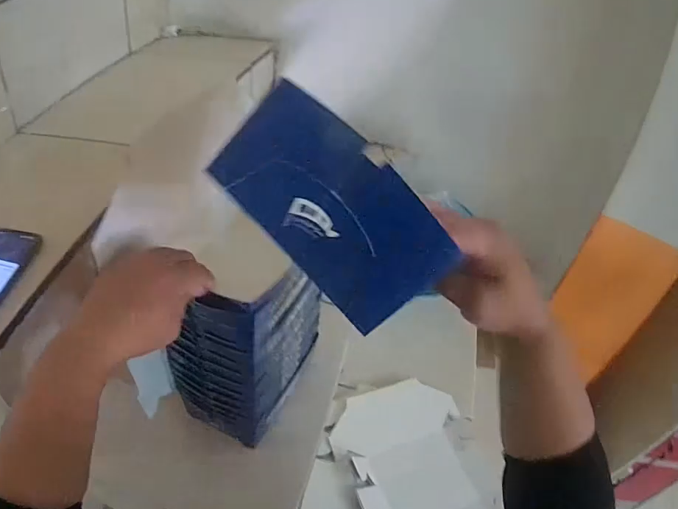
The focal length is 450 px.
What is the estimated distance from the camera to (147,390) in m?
0.458

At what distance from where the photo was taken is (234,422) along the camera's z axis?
49.6 cm

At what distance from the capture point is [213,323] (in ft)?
1.313

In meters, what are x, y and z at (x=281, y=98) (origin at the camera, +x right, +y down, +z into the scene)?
(-0.024, -0.070, 0.194)

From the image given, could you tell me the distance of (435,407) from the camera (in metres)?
0.866

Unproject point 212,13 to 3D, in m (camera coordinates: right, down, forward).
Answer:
(-0.276, -0.595, 0.961)

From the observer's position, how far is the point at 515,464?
35.1 cm

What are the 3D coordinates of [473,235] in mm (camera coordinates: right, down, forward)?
(87, -13, 282)

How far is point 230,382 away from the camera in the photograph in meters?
0.448

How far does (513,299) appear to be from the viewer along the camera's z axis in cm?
29.1

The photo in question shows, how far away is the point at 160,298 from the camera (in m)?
0.306

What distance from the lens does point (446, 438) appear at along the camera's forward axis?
816mm
